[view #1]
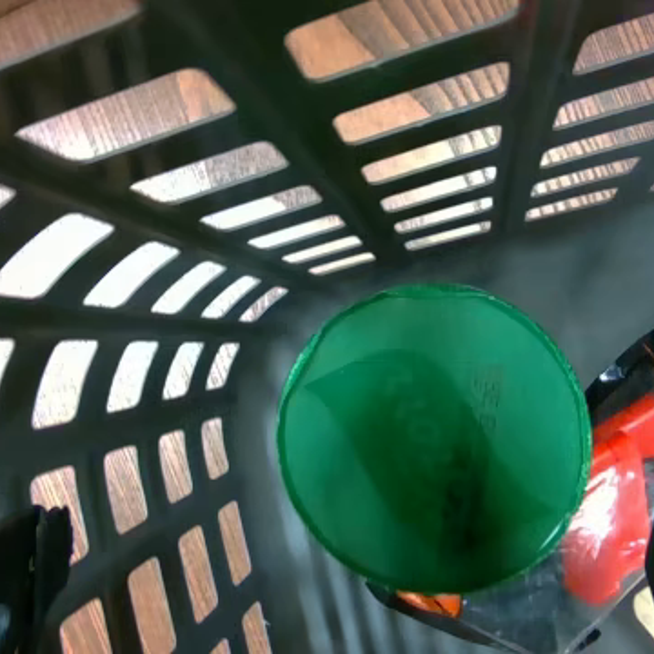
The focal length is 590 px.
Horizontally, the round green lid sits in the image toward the right.
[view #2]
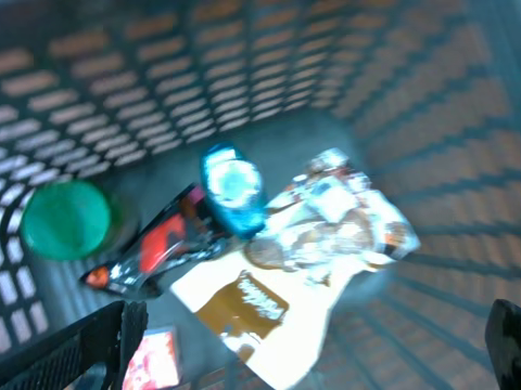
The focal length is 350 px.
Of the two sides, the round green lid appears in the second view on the left.
